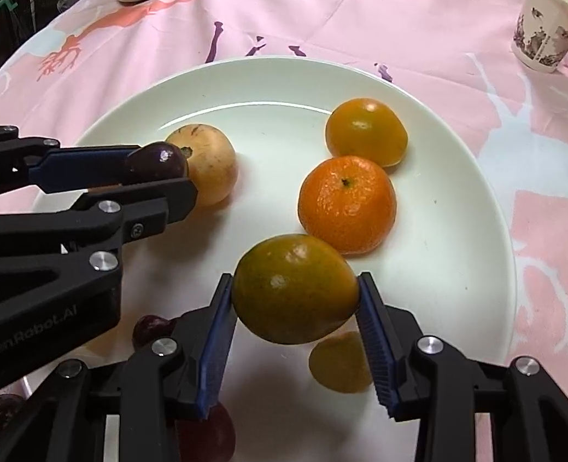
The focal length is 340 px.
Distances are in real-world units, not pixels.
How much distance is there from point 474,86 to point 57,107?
37.7 cm

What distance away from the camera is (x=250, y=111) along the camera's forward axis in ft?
0.655

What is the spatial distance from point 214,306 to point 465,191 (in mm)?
125

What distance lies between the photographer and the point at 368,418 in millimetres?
124

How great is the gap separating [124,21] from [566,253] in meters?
0.498

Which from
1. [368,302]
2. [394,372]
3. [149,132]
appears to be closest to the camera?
[394,372]

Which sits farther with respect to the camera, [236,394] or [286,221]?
[286,221]

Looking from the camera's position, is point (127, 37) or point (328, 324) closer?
point (328, 324)

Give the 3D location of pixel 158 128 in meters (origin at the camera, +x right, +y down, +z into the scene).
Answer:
(-0.082, -0.064, 0.199)

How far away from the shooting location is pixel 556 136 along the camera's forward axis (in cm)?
17.8

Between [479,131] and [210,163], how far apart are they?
17.4cm

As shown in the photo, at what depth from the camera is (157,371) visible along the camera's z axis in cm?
6.8

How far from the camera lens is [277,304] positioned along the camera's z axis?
0.332ft

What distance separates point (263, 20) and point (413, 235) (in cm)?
25.2

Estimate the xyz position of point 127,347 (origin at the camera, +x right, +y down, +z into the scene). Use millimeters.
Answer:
(-79, 60, 150)

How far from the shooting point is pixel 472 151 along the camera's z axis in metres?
0.184

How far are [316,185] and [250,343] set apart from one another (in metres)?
0.078

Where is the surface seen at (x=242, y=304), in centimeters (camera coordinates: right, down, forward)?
(-1.4, 2.4, 10.8)

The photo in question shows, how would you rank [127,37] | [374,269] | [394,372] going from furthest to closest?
[127,37] → [374,269] → [394,372]

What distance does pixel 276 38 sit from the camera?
0.860 ft

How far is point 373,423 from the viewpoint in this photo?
122mm

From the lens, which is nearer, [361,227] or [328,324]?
[328,324]

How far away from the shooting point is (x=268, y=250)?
108mm
